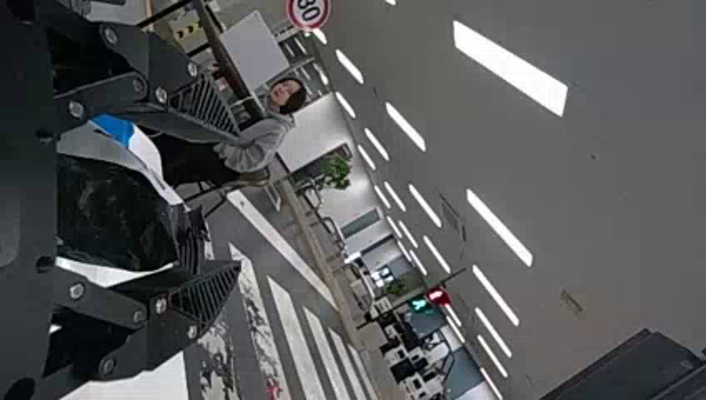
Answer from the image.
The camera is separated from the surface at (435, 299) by 23 ft.
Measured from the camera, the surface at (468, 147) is 14 ft away.
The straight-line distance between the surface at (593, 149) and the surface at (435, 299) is 16 ft.
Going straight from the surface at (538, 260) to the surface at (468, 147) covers 5 ft.
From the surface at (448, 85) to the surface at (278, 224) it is 12 ft.
